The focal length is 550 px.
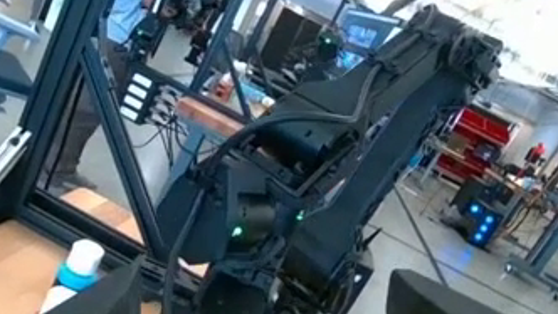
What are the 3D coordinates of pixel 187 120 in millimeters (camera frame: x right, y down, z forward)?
(-314, -124, 1849)

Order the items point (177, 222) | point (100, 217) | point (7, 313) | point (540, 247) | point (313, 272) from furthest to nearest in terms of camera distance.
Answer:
point (540, 247) → point (100, 217) → point (313, 272) → point (7, 313) → point (177, 222)

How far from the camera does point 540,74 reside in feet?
16.643

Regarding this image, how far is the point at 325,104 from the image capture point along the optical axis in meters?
0.453

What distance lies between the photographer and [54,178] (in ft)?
2.207

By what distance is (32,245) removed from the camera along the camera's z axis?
59.1 centimetres

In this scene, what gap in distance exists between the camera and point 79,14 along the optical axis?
0.577 metres

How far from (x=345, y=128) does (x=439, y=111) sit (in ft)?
0.587

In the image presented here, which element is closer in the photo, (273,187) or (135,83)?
(273,187)

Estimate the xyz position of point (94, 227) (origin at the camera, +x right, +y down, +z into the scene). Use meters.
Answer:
(-0.233, 0.089, 0.665)

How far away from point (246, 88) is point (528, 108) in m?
3.736

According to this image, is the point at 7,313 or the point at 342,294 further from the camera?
the point at 342,294

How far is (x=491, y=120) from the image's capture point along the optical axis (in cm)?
546.3

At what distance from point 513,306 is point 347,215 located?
4.354 meters

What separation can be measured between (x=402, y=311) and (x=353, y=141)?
33.7 cm

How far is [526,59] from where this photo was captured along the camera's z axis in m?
5.102

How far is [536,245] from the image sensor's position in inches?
214.28

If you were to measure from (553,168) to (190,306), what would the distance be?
557.5cm

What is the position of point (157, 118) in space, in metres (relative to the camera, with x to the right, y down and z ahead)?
(-0.445, -0.140, 1.965)

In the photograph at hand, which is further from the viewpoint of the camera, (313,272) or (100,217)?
(100,217)

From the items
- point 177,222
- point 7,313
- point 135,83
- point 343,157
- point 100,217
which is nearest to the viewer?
point 177,222

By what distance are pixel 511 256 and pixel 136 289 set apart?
5.950 m

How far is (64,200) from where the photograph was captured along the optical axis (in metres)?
0.728
